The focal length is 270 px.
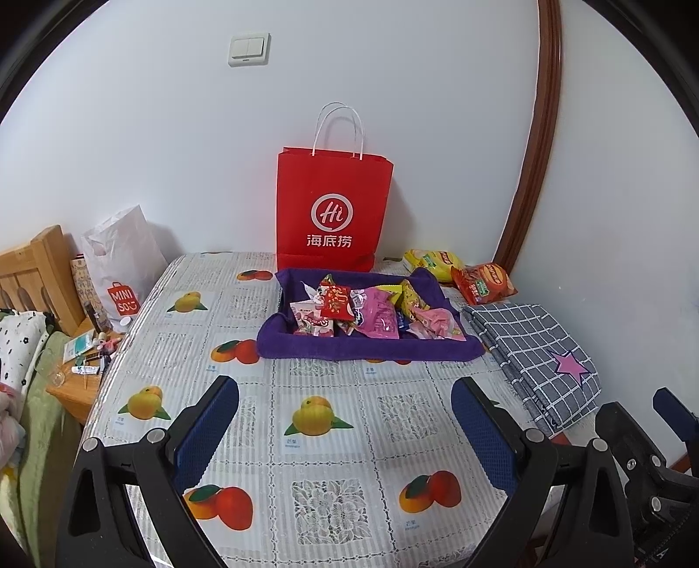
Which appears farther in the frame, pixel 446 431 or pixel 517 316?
pixel 517 316

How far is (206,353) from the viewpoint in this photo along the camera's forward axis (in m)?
0.386

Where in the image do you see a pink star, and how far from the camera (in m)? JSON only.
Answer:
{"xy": [572, 367], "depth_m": 0.404}

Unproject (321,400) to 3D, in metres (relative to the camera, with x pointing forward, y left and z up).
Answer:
(0.351, 0.032, -0.132)

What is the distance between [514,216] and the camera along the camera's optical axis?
69.0cm

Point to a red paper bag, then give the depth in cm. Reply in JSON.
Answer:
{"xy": [333, 214], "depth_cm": 52.8}

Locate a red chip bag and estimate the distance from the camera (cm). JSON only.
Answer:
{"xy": [482, 284], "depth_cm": 59.7}

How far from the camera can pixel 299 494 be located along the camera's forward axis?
23.9 centimetres

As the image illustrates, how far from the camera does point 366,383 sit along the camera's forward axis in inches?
15.22

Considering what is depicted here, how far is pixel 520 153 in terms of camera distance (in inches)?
22.95

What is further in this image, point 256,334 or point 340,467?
point 256,334

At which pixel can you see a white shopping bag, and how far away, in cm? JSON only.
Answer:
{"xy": [120, 267], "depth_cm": 46.0}

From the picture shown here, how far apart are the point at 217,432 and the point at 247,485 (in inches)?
8.87

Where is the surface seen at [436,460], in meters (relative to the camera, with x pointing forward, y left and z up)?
(0.289, -0.117, -0.199)

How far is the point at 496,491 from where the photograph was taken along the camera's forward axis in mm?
246

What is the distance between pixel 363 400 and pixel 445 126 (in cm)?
64.6

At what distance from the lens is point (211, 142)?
0.481 metres

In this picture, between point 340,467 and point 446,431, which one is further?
point 446,431

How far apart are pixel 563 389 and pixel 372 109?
2.305 ft

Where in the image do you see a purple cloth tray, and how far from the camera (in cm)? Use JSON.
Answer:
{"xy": [367, 352], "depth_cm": 41.3}

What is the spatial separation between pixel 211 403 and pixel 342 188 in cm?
49.0

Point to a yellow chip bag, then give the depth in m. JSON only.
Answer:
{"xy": [432, 262], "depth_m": 0.644}

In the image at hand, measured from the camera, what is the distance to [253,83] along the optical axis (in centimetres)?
41.2
